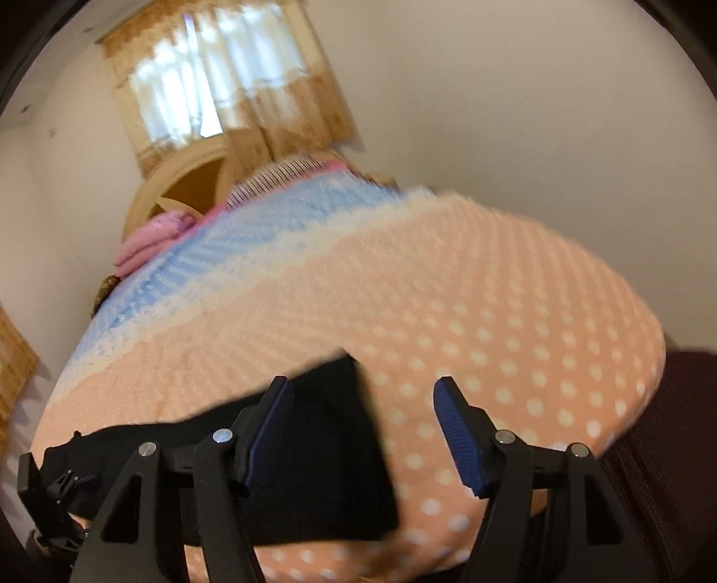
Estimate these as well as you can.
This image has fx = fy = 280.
As the crow flies, the black strip @ (314, 453) to point (168, 384) is 29.3 cm.
As the crow flies, point (470, 333) to point (555, 389) is 7.1 cm.
Point (168, 384) has a depth from the camera of 31.4 cm.
A straight line from point (534, 258) to point (197, 153) would be 195.9 cm long.
Depth comparison of point (171, 371) and the black strip @ (314, 453): the farther is point (171, 371).
